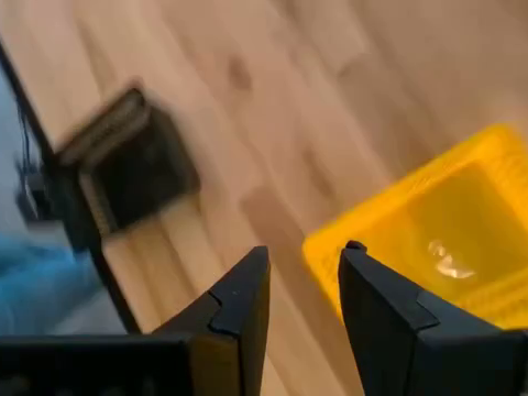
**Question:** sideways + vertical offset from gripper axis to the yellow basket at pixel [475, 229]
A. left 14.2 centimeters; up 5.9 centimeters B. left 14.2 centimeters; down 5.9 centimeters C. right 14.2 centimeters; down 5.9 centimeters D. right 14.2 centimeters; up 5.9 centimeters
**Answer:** C

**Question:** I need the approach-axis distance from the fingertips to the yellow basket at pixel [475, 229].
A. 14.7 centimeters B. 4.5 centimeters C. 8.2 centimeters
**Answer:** A

